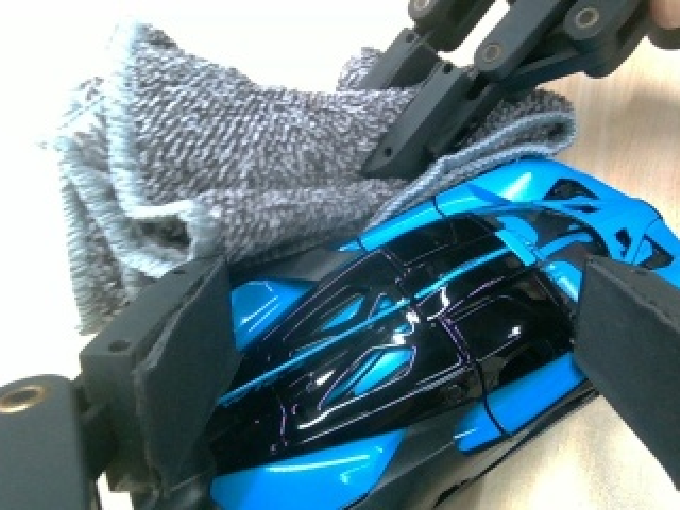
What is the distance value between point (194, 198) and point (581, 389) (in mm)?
95

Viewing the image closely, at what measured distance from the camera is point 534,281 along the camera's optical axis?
107mm

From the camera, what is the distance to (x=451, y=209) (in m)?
0.126

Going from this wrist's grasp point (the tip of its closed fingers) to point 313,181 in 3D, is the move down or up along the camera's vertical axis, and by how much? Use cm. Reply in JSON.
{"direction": "up", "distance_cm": 2.7}

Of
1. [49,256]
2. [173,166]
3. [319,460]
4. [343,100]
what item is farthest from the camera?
[49,256]

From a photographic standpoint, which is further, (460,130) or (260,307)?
(460,130)

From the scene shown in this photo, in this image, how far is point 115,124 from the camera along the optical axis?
4.10 inches

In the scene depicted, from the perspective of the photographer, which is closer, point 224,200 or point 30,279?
point 224,200

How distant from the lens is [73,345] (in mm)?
132

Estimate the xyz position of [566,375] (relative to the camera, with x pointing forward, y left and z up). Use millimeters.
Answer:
(98, -49, -26)

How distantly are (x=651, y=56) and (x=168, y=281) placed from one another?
0.259 meters

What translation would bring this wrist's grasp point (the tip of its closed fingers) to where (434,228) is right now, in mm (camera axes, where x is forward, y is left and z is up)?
(7, -10, 15)

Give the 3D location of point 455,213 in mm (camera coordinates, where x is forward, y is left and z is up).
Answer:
(124, -31, 11)

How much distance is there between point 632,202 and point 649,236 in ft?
0.053

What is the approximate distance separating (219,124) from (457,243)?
0.065 meters

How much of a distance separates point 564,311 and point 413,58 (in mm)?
83

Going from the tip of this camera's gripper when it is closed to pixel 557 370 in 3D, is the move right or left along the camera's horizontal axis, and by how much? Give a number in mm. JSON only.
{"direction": "right", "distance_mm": 33}

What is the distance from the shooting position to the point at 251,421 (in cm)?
8.4

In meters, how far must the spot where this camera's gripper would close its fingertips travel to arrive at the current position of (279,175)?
0.040

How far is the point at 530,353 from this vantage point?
0.099 m

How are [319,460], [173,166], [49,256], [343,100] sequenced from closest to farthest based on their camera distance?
[319,460], [173,166], [343,100], [49,256]

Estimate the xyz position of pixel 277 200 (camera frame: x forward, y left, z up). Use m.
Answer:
(0.112, 0.015, 0.013)

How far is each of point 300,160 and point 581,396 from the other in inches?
3.38

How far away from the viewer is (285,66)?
21.9 centimetres

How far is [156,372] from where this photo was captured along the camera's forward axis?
0.063 m

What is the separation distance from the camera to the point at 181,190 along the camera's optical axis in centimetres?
10.7

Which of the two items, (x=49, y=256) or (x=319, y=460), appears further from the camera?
(x=49, y=256)
